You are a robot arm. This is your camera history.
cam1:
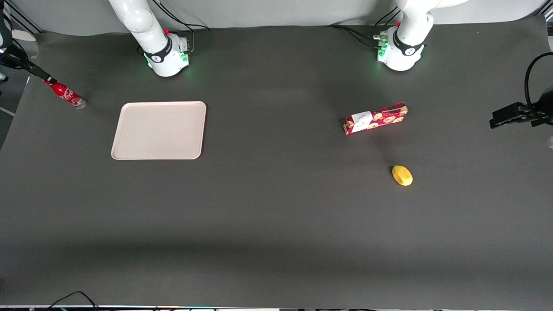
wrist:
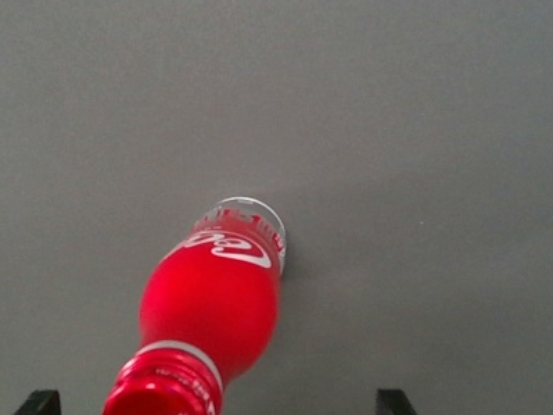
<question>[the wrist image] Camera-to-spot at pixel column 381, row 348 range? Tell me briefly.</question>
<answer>318 mm or so.</answer>
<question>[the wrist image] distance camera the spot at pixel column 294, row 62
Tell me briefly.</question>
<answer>292 mm, roughly.</answer>
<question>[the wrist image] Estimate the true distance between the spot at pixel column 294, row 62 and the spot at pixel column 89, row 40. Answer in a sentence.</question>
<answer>My estimate is 114 mm.</answer>
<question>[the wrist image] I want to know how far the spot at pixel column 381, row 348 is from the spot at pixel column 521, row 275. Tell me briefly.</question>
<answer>Approximately 90 mm.</answer>
